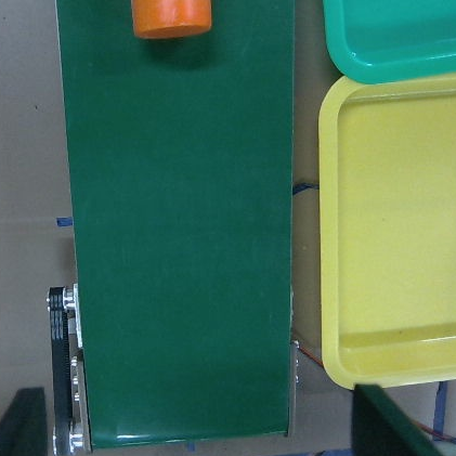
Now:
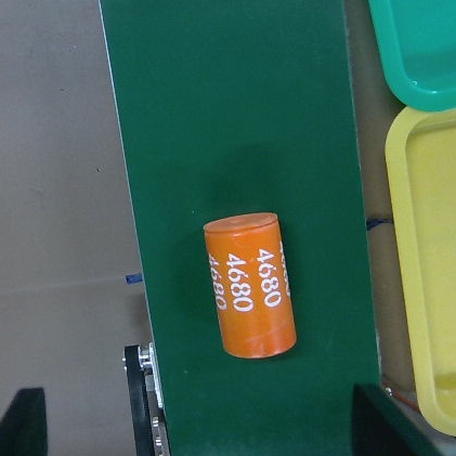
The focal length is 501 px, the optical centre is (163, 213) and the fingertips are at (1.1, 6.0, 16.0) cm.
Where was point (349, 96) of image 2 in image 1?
[290, 59]
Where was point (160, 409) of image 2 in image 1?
[80, 349]
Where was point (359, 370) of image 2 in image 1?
[272, 325]
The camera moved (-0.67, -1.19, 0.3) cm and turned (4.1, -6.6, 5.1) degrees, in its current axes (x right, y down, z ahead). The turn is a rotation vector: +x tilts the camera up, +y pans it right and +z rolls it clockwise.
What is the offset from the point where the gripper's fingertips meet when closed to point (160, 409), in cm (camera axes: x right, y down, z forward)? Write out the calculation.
In image 1: (80, 349)
Lens distortion: small
Without the rotation = (80, 349) rotated by (-4.1, 6.6, -5.1) degrees = (151, 391)
Shift in y = 391 - 409 = -18 px
Pixels from centre = 391 - 213 = 178 px
Depth = (focal length * move down - pixels from centre * move ahead) / shift = (501 * (-1.19) - 178 * 0.3) / (-18) = (-596.19 - 53.4) / (-18) = -649.59 / (-18) = 36.1 cm
Right of the camera = (x - centre x) * depth / focal length = (160 - 163) * 36.1 / 501 = -0.2 cm
Down from the camera = (y - centre y) * depth / focal length = (409 - 213) * 36.1 / 501 = 14.1 cm
Offset = (right, down, depth) - fingertips = (-0.2, 14.1, 36.1) - (1.1, 6.0, 16.0) = (-1.3, 8.1, 20.1) cm
Between the fingers? no
